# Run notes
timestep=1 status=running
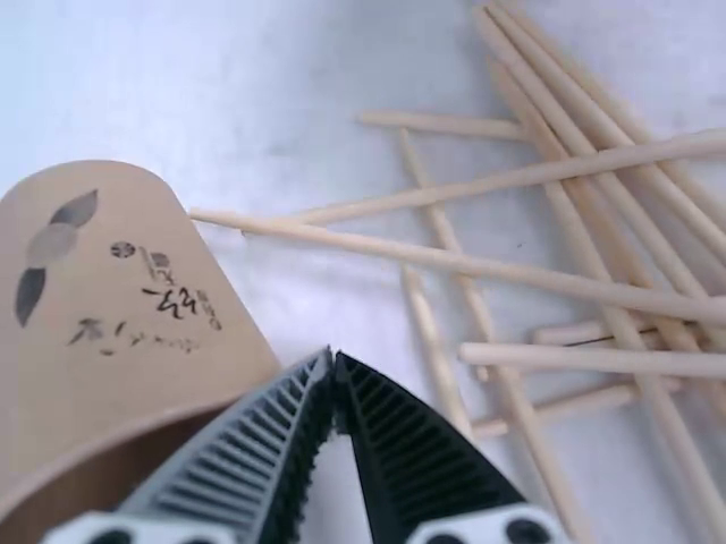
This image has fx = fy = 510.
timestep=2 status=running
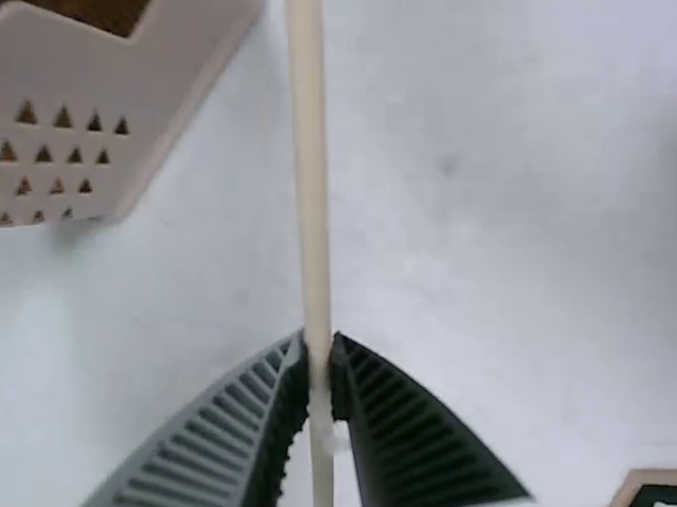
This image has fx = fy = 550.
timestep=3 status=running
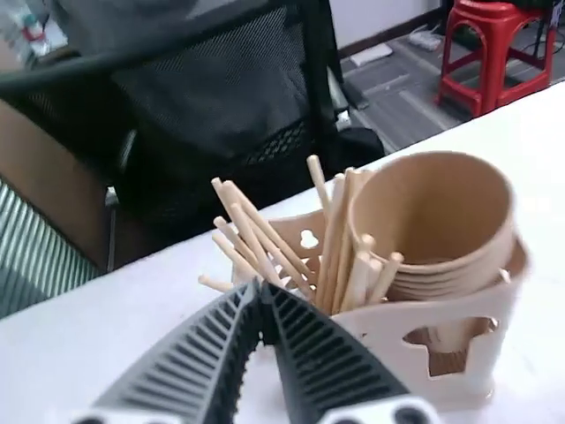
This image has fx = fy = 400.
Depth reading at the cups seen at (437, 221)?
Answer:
23.6 cm
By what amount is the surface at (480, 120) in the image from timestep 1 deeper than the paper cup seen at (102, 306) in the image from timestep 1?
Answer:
5.5 cm
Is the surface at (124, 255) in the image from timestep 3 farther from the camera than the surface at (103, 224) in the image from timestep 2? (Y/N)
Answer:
Y
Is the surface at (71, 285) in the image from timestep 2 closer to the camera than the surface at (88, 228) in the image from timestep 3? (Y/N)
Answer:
Y
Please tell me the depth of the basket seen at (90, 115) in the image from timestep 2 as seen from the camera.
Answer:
20.0 cm
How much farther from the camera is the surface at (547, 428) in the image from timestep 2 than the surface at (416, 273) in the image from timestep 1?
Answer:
5.8 cm
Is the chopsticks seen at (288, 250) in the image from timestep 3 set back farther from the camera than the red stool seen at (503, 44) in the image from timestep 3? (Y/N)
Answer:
N
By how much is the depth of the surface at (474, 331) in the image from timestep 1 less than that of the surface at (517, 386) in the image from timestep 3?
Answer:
12.2 cm
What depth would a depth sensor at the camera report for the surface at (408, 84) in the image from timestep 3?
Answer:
183.8 cm
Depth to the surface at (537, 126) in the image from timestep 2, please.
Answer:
20.5 cm
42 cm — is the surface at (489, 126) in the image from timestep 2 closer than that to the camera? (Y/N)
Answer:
Y
